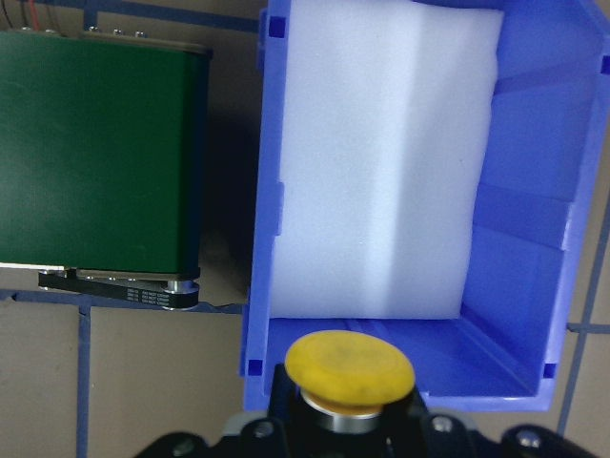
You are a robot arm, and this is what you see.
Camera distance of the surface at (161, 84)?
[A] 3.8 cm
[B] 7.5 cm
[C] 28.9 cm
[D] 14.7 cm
C

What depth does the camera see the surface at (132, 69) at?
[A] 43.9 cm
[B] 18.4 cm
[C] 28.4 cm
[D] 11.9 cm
C

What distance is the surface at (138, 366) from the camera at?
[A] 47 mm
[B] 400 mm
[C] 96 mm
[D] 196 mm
B

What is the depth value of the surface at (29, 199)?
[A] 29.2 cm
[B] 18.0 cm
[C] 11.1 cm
A

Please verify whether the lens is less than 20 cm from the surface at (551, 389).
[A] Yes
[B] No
B

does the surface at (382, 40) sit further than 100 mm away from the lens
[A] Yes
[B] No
A

